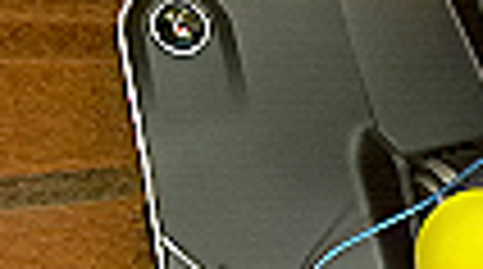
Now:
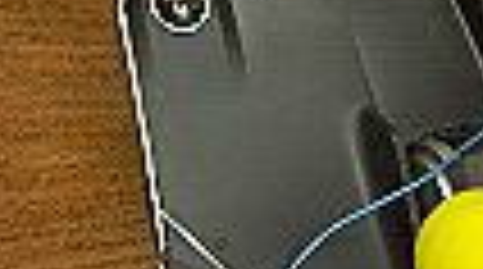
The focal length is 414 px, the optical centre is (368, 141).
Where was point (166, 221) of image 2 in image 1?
[166, 247]
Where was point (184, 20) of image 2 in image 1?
[184, 43]
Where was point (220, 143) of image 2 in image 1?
[221, 167]
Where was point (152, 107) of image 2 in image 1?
[152, 132]
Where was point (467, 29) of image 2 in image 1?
[467, 40]
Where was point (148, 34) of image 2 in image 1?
[148, 56]
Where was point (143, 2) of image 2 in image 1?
[143, 24]
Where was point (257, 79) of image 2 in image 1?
[258, 101]
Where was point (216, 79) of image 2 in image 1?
[216, 102]
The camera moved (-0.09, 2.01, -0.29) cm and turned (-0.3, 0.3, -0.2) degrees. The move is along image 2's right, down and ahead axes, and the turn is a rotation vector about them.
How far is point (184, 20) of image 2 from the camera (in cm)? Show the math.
Same point in image 1: (184, 43)
Lens distortion: small
With the camera's turn undone = (184, 43) rotated by (0.3, -0.3, 0.2) degrees = (182, 40)
Disparity in y = 40 - 20 = 20 px
Pixels from centre = 40 - 141 = -101 px
Depth = (focal length * move down - pixels from centre * move ahead) / disparity = (414 * 2.01 - (-101) * (-0.29)) / 20 = (832.14 - 29.29) / 20 = 802.85 / 20 = 40.1 cm
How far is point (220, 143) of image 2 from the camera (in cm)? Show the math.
Same point in image 1: (221, 167)
Lens distortion: small
With the camera's turn undone = (221, 167) rotated by (0.3, -0.3, 0.2) degrees = (219, 164)
Disparity in y = 164 - 143 = 21 px
Pixels from centre = 164 - 141 = 23 px
Depth = (focal length * move down - pixels from centre * move ahead) / disparity = (414 * 2.01 - 23 * (-0.29)) / 21 = (832.14 - (-6.67)) / 21 = 838.81 / 21 = 39.9 cm
